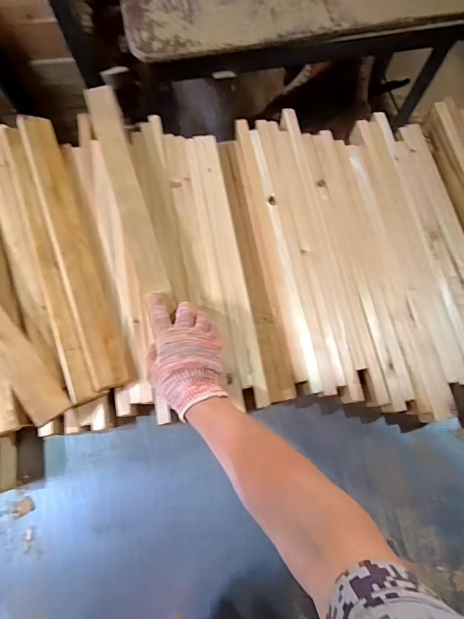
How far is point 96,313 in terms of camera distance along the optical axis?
1.867ft

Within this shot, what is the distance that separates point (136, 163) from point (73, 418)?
0.447 meters

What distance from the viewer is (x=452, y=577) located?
53.4 centimetres

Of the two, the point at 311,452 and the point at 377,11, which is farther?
the point at 377,11

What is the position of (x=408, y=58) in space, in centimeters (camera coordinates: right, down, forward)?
(65.0, -92.5, 136.0)

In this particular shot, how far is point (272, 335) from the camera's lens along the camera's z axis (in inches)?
24.01

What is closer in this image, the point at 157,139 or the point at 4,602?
the point at 4,602

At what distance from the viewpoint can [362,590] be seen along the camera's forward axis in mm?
249

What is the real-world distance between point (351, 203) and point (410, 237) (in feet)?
0.382

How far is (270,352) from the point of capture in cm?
60.6

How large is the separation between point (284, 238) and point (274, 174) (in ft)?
0.419

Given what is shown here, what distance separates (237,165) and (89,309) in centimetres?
37.6

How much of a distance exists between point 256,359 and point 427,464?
0.315m

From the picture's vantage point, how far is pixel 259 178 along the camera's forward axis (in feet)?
2.174

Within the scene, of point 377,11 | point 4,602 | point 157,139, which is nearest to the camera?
point 4,602

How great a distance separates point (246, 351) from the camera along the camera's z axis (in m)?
0.575

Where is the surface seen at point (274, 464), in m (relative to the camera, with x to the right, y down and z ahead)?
(0.041, 0.151, 0.361)

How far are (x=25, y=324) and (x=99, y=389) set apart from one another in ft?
0.522

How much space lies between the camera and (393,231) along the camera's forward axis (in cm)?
64.0

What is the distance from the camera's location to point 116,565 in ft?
1.790

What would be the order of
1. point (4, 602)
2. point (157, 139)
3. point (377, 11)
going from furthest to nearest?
point (377, 11) → point (157, 139) → point (4, 602)

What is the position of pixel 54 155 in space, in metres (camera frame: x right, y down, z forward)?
(-0.312, -0.270, 0.647)

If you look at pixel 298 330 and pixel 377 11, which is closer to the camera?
pixel 298 330
